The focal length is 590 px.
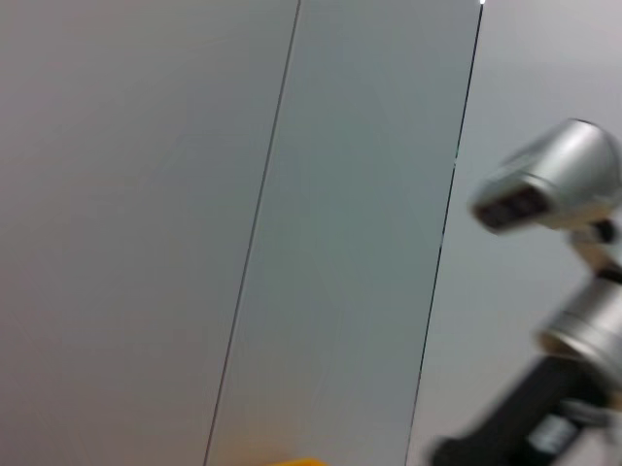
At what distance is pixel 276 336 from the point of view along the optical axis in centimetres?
54.1

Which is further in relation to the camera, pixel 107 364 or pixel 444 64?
pixel 444 64

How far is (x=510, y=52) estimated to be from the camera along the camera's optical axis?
82.9 cm

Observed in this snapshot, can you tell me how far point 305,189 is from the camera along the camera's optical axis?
56.0 centimetres

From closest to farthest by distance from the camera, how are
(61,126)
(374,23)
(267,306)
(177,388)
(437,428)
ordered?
(61,126)
(177,388)
(267,306)
(374,23)
(437,428)

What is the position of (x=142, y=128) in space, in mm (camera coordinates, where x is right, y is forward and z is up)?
(-111, 408, 74)

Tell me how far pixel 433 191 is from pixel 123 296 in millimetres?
488

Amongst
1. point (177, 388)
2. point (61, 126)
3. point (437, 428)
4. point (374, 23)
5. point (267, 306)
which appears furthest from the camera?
point (437, 428)

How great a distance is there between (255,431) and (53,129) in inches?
12.20

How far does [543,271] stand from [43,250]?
23.54 inches

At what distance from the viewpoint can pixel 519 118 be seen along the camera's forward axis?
0.801 meters

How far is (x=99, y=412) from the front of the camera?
0.398m

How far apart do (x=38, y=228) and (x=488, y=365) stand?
0.581m

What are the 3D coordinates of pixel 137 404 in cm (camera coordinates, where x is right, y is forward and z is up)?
(-11.8, 42.3, -12.0)

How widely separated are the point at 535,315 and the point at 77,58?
0.602 m

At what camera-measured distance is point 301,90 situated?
54.4cm

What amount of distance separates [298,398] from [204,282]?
180mm

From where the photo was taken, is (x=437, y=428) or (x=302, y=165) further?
(x=437, y=428)

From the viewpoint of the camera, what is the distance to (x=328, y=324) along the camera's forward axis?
0.607 metres

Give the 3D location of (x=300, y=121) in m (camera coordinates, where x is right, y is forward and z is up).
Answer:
(-0.003, 0.546, 0.105)

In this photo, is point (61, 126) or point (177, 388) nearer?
point (61, 126)

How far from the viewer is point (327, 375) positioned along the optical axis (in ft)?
2.006

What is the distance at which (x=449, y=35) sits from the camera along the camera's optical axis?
2.573ft
